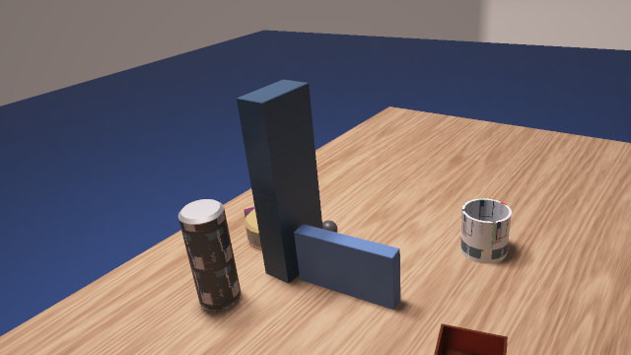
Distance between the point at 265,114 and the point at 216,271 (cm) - 19 centimetres
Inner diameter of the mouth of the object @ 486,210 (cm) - 6 centimetres
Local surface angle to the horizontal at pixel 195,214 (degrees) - 1°
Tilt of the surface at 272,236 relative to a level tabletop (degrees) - 90°
